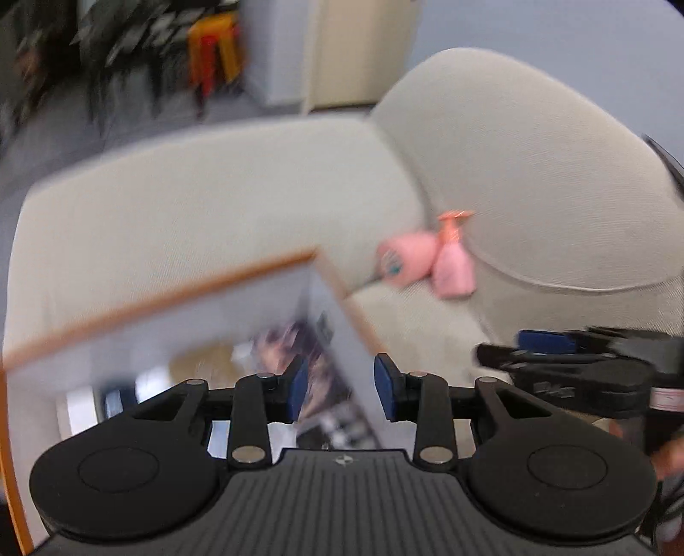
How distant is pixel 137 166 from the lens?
0.32 m

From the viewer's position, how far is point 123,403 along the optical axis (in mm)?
224

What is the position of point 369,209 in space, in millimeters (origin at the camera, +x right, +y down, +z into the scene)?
(27, -97, 389)

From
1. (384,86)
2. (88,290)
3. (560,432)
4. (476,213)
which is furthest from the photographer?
(384,86)

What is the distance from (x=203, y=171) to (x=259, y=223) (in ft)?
0.34

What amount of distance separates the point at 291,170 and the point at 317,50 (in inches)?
65.04

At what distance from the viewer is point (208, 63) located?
5.283ft

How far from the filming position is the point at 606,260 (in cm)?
21.8

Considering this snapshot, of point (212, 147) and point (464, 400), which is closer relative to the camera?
point (464, 400)

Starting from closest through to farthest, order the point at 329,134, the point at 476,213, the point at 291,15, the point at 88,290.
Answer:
the point at 88,290, the point at 476,213, the point at 329,134, the point at 291,15

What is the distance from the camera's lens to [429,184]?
1.242 feet

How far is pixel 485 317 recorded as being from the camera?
1.079 ft

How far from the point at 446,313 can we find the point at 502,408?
0.963 ft

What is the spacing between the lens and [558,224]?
0.839 feet

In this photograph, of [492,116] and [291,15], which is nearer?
[492,116]

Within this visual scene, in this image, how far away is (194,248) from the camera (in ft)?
1.01

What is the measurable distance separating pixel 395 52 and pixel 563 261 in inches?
81.23

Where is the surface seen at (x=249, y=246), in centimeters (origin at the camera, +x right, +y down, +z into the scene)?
(-10.5, -4.4, 32.9)

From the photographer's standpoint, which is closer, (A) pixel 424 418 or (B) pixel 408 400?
(A) pixel 424 418

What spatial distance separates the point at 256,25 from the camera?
1370 mm

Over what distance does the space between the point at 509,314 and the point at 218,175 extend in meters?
0.37

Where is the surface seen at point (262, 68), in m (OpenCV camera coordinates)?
(-0.502, -1.288, 1.508)

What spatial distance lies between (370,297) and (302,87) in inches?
67.82
